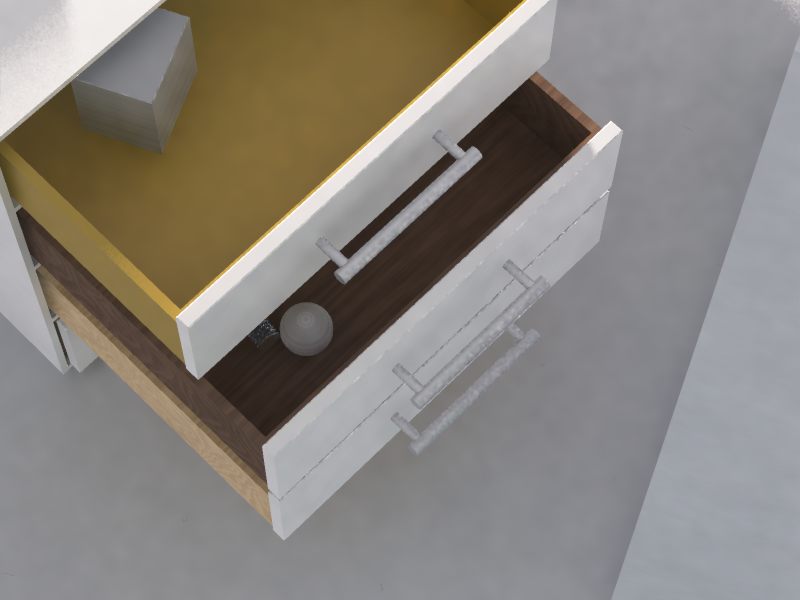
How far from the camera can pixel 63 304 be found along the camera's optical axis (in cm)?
191.4

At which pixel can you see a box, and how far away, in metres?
(139, 82), 1.709 metres

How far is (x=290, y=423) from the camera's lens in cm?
171.7

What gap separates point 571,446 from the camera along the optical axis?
2053 mm

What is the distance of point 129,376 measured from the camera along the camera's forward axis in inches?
75.49

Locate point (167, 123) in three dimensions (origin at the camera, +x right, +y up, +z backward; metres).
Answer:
(-0.167, 0.127, -1.766)

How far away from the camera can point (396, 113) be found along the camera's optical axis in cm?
179.4

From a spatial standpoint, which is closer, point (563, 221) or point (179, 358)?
point (179, 358)

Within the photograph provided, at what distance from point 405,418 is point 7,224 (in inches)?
13.75

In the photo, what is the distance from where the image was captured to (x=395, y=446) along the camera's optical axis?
2.051m

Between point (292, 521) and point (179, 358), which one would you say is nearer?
point (179, 358)

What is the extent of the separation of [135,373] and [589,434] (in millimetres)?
402

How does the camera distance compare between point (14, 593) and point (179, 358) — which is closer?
point (179, 358)

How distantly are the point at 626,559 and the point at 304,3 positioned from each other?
48.2 centimetres

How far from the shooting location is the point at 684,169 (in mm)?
2148

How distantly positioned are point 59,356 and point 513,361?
1.291 feet

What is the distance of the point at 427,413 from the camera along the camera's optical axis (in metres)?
2.062

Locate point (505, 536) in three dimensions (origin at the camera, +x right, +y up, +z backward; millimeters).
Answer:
(87, -194, -2023)
